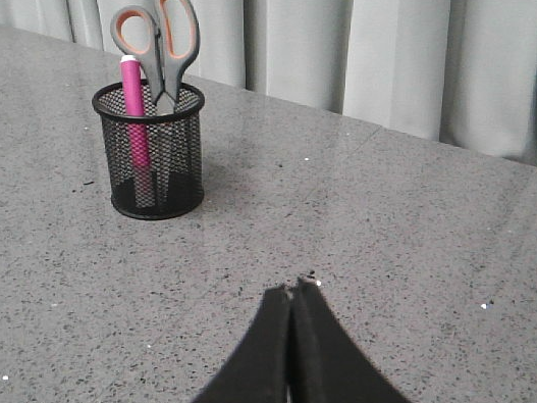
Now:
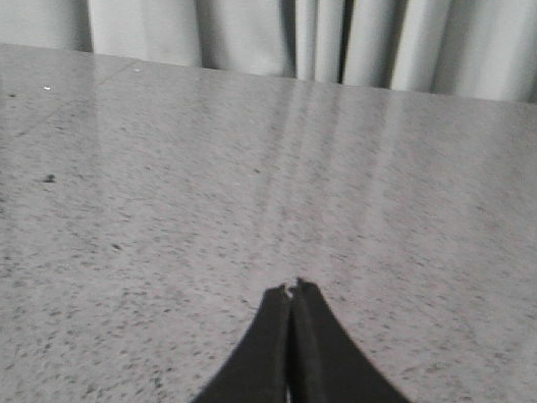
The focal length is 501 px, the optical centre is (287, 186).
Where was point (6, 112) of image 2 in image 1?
[275, 183]
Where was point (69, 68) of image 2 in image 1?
[323, 134]
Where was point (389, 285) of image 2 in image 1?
out of view
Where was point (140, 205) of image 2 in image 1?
[379, 315]
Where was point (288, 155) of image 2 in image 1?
[523, 277]
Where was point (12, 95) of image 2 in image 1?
[279, 162]
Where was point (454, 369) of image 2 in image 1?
out of view
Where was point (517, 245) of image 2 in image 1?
out of view
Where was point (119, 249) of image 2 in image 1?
hidden
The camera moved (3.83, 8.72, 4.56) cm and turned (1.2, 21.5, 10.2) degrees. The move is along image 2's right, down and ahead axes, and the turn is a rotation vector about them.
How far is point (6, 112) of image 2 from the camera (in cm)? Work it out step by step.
Same point in image 1: (275, 183)
Lens distortion: small
With the camera's turn undone = (275, 183) rotated by (-1.2, -21.5, -10.2) degrees = (77, 214)
Disparity in y = 214 - 112 = 102 px
Pixels from centre = 214 - 186 = 28 px
Depth = (focal length * move down - pixels from centre * move ahead) / disparity = (501 * 8.72 - 28 * 4.56) / 102 = (4368.72 - 127.68) / 102 = 4241.04 / 102 = 41.6 cm
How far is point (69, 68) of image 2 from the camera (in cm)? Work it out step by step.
Same point in image 1: (323, 134)
Lens distortion: small
With the camera's turn undone = (323, 134) rotated by (-1.2, -21.5, -10.2) degrees = (122, 154)
Disparity in y = 154 - 68 = 86 px
Pixels from centre = 154 - 186 = -32 px
Depth = (focal length * move down - pixels from centre * move ahead) / disparity = (501 * 8.72 - (-32) * 4.56) / 86 = (4368.72 - (-145.92)) / 86 = 4514.64 / 86 = 52.5 cm
